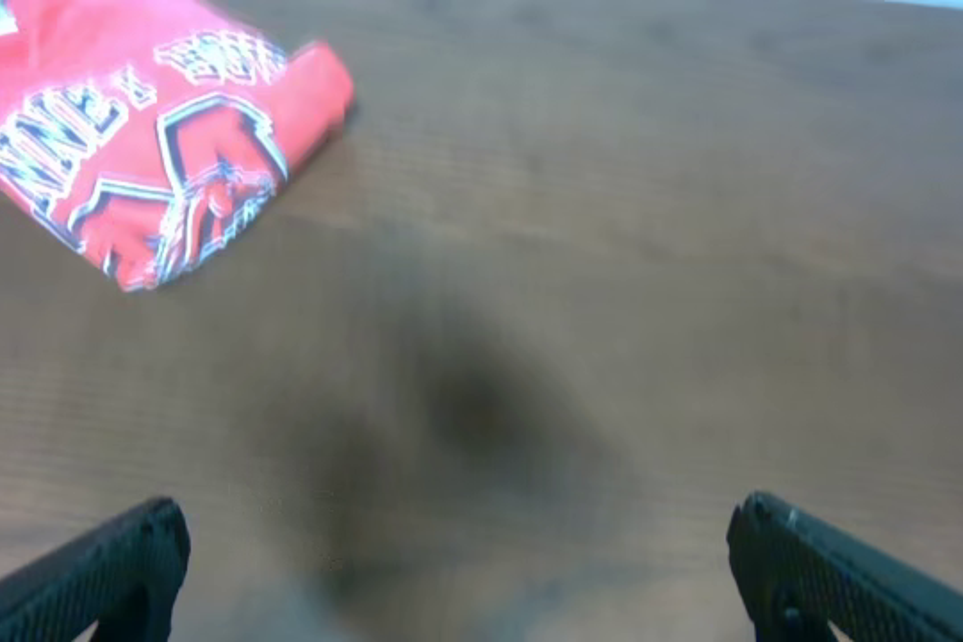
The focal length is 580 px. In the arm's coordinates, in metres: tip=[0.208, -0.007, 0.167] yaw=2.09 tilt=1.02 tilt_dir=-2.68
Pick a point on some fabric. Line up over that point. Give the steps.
Fabric: pixel (141, 118)
Spot straight below the gripper: (417, 622)
Error right in the picture ≈ -0.165 m
Error up in the picture ≈ 0.242 m
Picture right, in the arm's axes = (cos(yaw), sin(yaw)) = (cos(2.09), sin(2.09)) = (-0.496, 0.868)
Picture up, in the arm's axes = (-sin(yaw), cos(yaw)) = (-0.868, -0.496)
Move = error right × picture right + error up × picture up = -0.165 × (-0.496, 0.868) + 0.242 × (-0.868, -0.496) = (-0.128, -0.263) m
Target = tip + move = (0.208, -0.007) + (-0.128, -0.263) = (0.080, -0.270) m
Distance to move = √((-0.128)² + (-0.263)²) = 0.292 m
Lined up before the move (within 0.02 m)? 0.292 ≥ 0.02, so no
